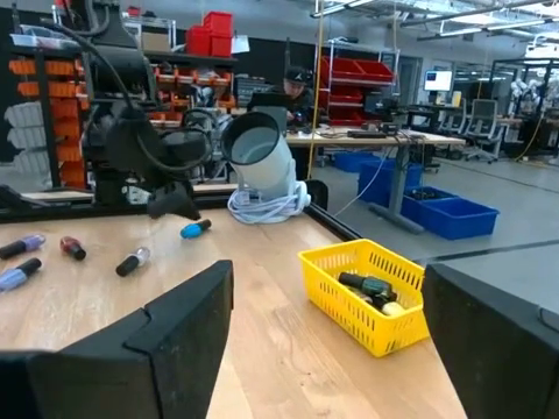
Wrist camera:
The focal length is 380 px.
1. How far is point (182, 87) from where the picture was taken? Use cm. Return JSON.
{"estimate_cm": 216}
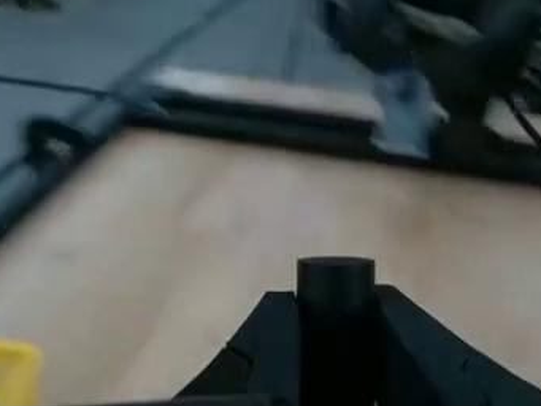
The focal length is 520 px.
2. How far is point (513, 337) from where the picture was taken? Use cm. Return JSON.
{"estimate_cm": 35}
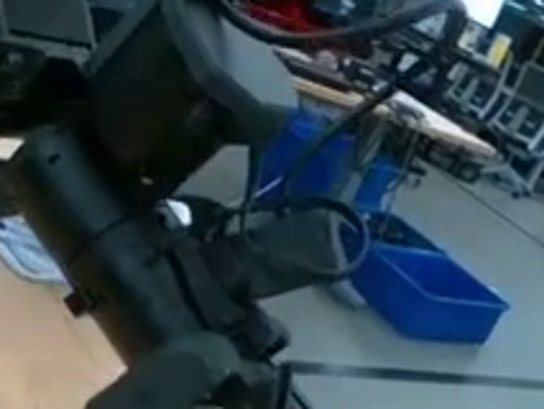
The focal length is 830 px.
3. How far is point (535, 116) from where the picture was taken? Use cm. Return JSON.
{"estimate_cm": 552}
